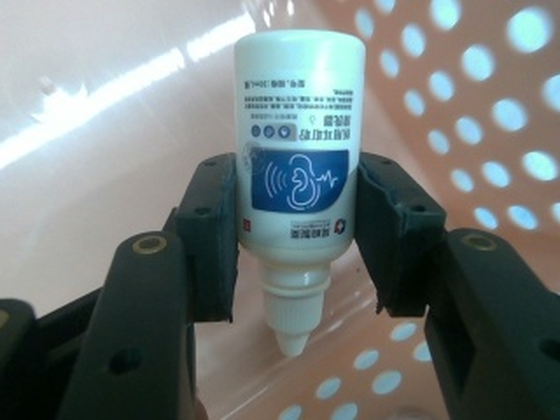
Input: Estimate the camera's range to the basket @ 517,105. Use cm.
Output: I'd say 9.1 cm.
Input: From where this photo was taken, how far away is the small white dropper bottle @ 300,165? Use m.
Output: It's about 0.093 m away.
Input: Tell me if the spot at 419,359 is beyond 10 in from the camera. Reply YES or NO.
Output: NO.
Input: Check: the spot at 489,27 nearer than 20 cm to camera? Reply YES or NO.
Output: YES.
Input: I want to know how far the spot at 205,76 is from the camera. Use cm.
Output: I'd estimate 13.7 cm.
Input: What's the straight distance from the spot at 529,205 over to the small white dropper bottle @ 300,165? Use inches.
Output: It's about 2.6 in.
